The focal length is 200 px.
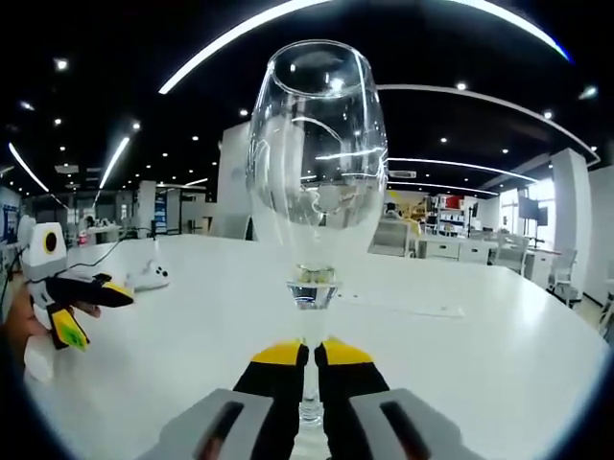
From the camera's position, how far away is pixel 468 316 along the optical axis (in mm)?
294

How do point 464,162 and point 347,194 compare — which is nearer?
point 347,194

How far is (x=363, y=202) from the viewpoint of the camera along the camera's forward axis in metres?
0.079

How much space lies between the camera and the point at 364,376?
0.214 ft

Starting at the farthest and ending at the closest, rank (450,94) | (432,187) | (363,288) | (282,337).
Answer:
(432,187) > (450,94) > (363,288) > (282,337)

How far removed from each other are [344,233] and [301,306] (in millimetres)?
38

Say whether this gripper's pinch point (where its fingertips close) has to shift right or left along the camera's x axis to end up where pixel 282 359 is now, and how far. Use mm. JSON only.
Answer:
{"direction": "left", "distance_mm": 24}

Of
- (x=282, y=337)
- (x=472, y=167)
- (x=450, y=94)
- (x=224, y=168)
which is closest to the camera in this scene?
(x=282, y=337)

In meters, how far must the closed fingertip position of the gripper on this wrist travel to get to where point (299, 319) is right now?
0.218

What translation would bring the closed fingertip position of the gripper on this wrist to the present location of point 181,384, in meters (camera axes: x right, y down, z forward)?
(-0.148, 0.100, 0.014)

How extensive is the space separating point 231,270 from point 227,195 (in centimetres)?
261.8

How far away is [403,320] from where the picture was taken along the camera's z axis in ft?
1.043

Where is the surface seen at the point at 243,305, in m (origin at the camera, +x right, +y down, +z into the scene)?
(-0.129, 0.127, 0.364)

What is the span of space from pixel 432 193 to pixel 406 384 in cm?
527.5

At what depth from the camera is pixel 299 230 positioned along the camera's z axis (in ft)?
0.258

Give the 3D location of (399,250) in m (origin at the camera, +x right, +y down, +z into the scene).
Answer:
(0.871, 0.105, 1.831)

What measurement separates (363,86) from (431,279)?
63.2cm

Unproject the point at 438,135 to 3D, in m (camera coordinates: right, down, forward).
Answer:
(2.449, -1.980, 2.894)

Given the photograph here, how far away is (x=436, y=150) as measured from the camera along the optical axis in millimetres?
3410

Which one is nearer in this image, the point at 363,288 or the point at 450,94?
the point at 363,288

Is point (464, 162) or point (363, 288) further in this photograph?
point (464, 162)

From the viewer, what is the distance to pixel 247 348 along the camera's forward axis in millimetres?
234

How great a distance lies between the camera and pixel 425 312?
0.337m

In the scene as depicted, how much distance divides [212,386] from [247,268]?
0.468m

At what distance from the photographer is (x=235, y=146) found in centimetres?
287.3

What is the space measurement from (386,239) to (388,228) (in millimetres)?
105

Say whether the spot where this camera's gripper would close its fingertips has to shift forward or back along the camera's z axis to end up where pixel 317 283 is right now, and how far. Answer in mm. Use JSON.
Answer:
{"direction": "back", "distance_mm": 43}
